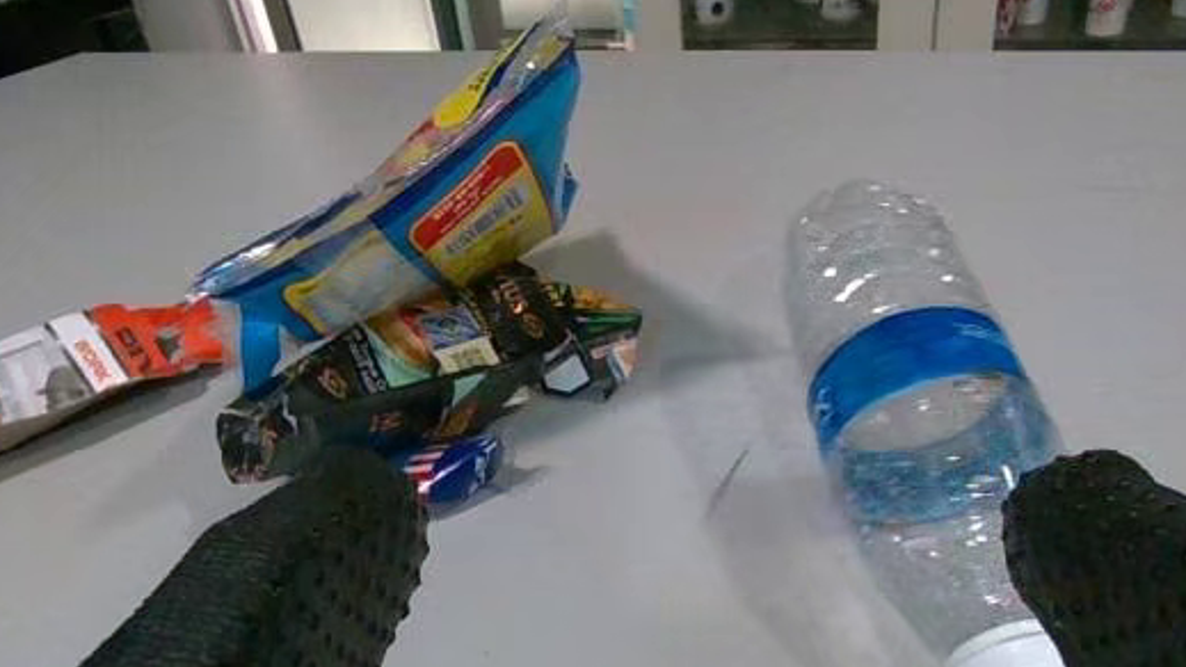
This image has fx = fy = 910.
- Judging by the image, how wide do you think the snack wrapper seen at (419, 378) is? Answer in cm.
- 4.2 cm
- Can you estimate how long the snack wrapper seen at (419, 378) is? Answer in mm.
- 133 mm
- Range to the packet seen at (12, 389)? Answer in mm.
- 293 mm
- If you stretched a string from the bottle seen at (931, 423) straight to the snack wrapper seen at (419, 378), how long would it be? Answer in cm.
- 14.3 cm
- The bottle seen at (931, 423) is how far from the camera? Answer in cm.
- 20.2 cm
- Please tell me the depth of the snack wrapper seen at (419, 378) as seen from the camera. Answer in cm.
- 26.1 cm
